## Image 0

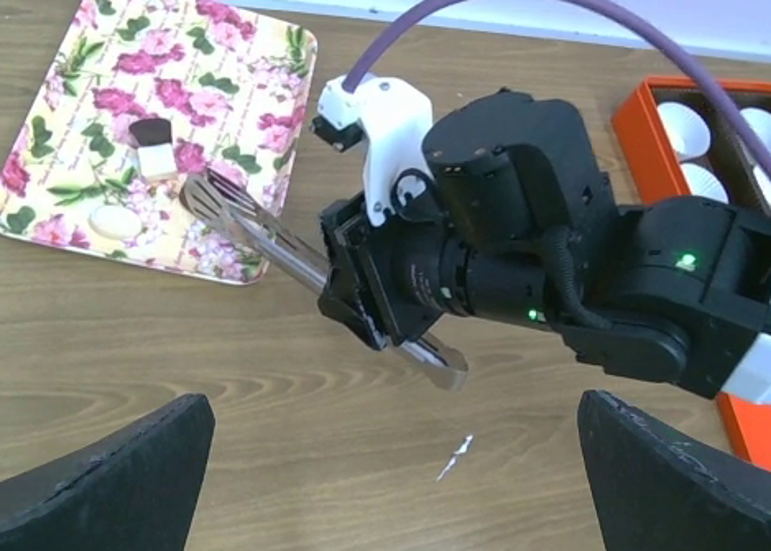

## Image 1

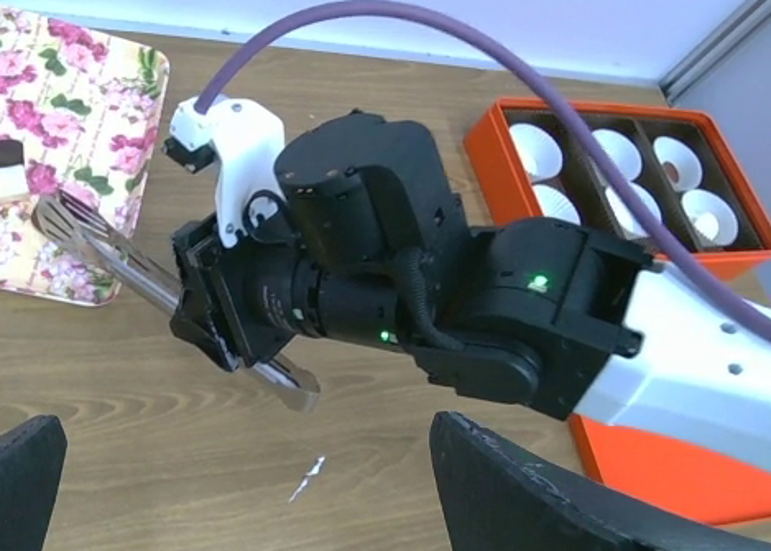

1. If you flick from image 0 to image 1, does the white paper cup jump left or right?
Left
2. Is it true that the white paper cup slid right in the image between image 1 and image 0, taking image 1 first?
Yes
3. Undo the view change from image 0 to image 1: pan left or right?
Left
